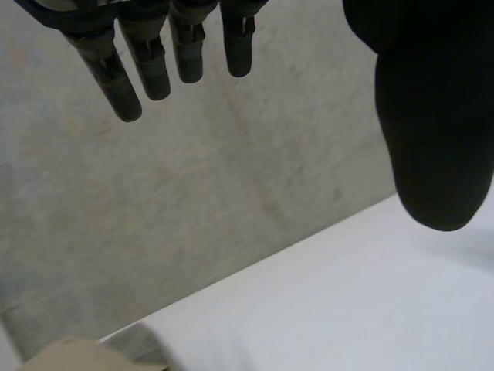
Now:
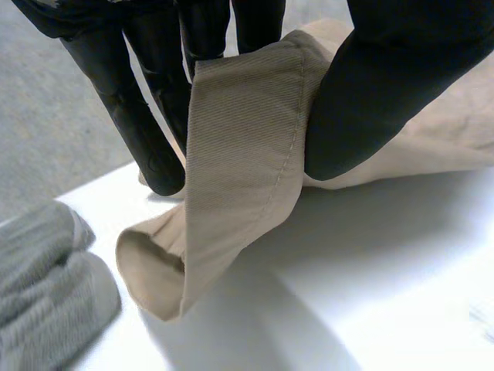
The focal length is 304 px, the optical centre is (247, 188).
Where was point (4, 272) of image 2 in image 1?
out of view
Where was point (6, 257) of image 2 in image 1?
out of view
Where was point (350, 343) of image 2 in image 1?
out of view
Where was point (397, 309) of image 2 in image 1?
out of view
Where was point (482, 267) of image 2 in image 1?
out of view
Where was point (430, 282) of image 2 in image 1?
out of view
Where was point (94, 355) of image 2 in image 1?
out of view
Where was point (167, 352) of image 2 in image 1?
out of view
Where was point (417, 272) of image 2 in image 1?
out of view
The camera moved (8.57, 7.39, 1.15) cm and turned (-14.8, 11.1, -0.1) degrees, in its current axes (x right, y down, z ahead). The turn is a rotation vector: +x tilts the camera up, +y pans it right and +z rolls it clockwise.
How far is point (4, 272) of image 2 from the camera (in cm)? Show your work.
In image 1: out of view, so can't triangulate
Depth ≈ 34.1 cm
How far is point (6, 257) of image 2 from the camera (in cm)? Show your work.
In image 1: out of view, so can't triangulate
Depth ≈ 40.8 cm
